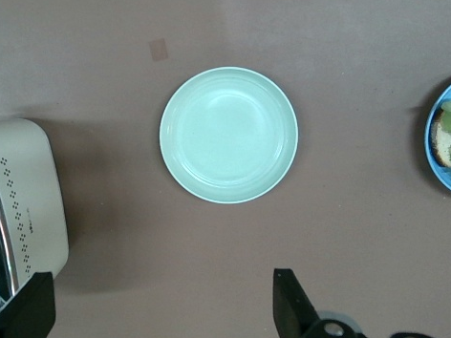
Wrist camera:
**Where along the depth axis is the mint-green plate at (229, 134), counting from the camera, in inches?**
21.6

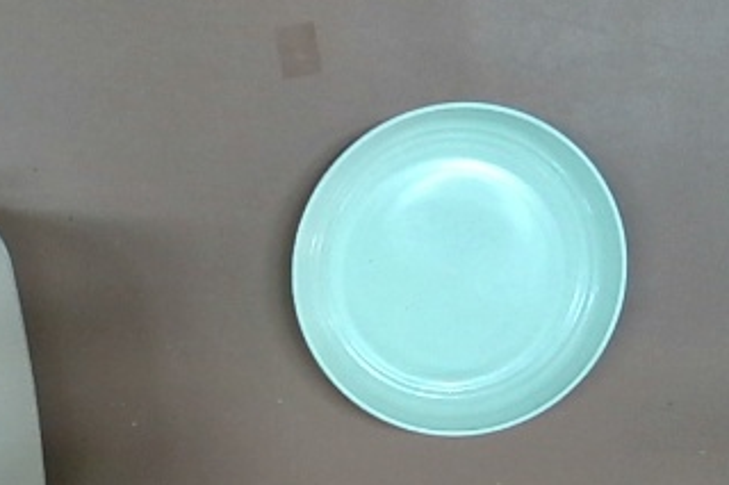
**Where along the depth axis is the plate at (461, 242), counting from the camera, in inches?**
21.1

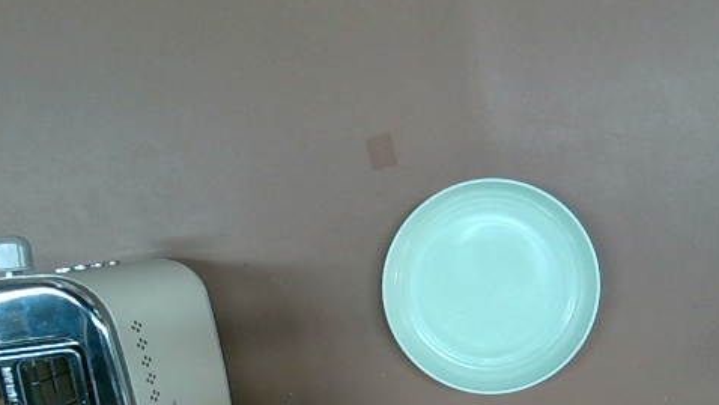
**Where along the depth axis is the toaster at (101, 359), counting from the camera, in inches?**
15.2

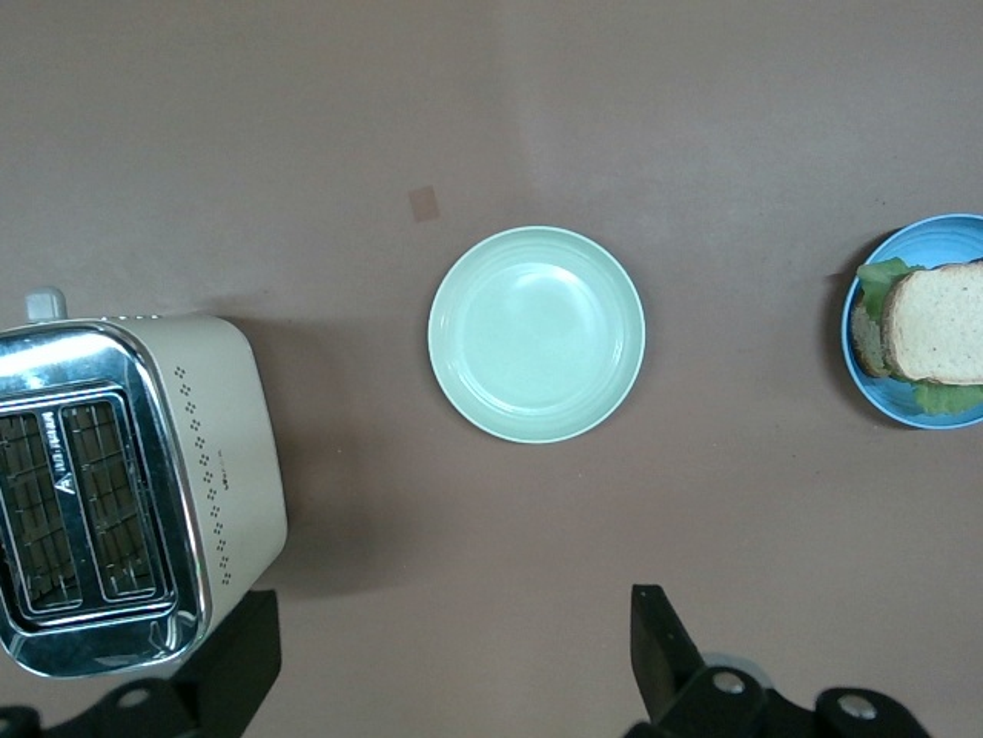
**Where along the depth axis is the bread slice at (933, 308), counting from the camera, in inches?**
20.0

